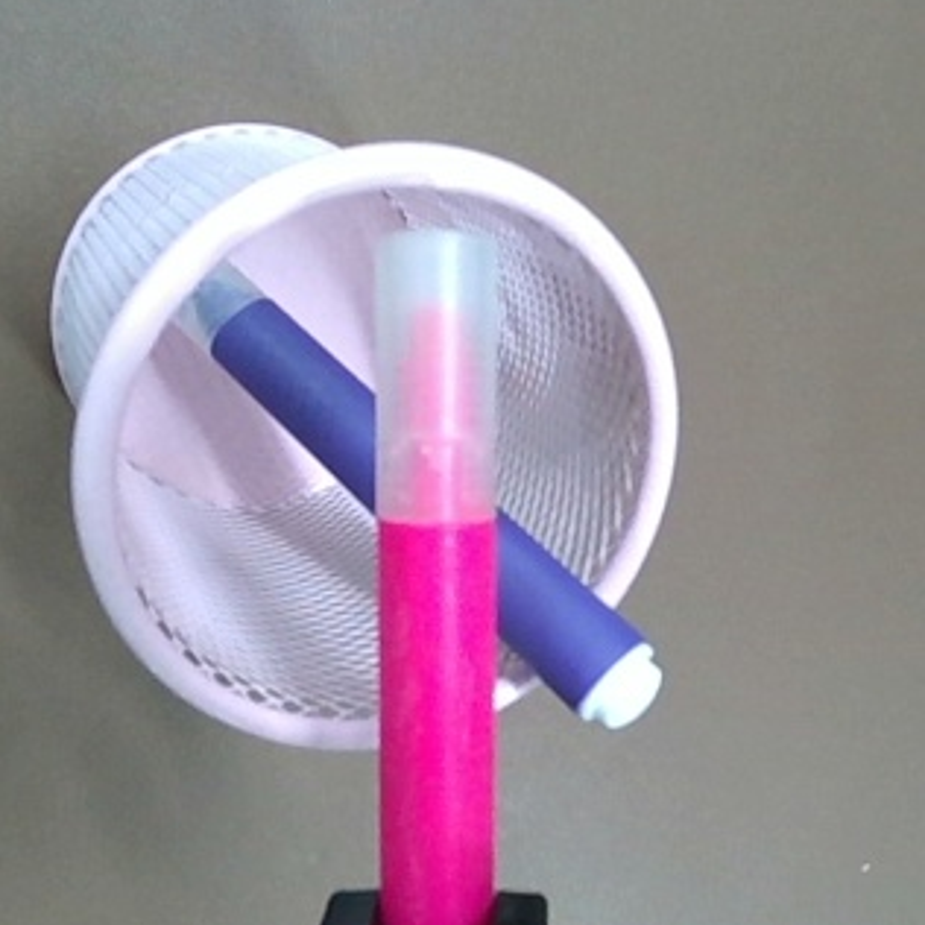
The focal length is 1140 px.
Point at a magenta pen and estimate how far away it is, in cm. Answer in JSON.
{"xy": [434, 472], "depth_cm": 14.0}
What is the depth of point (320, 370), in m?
0.194
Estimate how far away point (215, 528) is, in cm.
23.7
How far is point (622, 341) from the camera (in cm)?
17.8
